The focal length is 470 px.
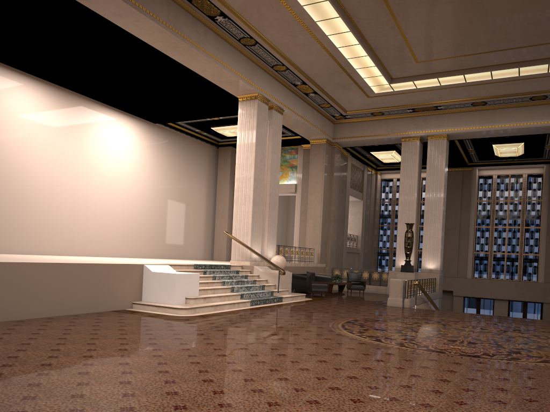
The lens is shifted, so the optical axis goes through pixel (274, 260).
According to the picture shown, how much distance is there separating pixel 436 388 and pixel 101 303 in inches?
272

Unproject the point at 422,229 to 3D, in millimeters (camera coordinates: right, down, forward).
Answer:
(8048, -1690, 25832)

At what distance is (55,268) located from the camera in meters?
8.49

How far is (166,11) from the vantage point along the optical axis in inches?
426

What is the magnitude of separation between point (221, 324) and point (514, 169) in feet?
68.3

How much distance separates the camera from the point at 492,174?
24201mm

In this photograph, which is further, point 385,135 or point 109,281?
point 385,135

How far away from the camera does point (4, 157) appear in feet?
44.3

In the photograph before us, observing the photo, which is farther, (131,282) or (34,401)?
(131,282)

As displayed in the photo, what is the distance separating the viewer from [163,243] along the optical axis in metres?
19.6

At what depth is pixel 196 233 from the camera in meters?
21.5

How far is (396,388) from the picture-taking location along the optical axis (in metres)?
4.78

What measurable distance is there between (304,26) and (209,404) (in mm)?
11154

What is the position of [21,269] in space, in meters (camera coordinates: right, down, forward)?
(-4.24, 0.15, 7.92)

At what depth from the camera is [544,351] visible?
7432mm

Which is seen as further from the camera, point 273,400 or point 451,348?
point 451,348

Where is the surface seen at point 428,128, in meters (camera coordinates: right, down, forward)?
(6.00, -5.15, 18.46)

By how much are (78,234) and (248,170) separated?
6.17 meters

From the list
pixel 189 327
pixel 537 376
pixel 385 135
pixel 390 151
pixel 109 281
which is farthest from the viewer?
pixel 390 151

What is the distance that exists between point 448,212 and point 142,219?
15463 millimetres

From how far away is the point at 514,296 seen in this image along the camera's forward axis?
22775 millimetres

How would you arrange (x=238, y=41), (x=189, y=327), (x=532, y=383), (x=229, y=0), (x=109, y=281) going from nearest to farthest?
(x=532, y=383) < (x=189, y=327) < (x=109, y=281) < (x=229, y=0) < (x=238, y=41)

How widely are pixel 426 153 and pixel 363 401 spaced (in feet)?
63.2
